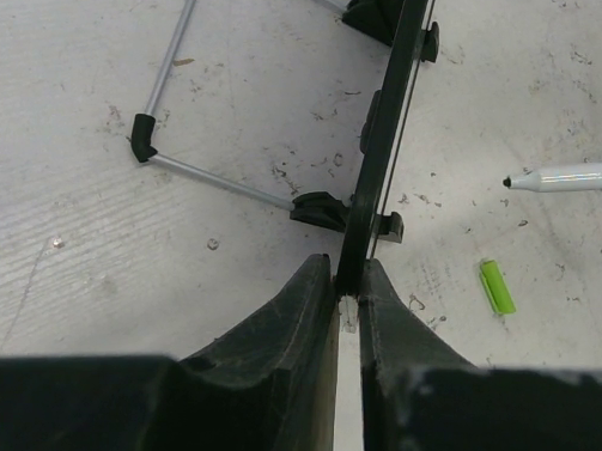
less depth (the point at [255, 353] vs the point at [172, 18])	The point at [255, 353]
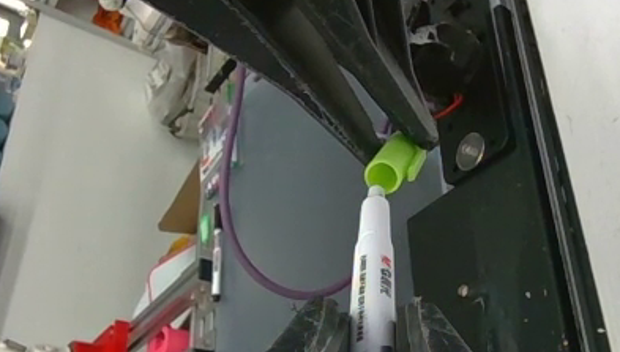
less depth (the point at [194, 332] vs the point at [428, 133])	The point at [428, 133]
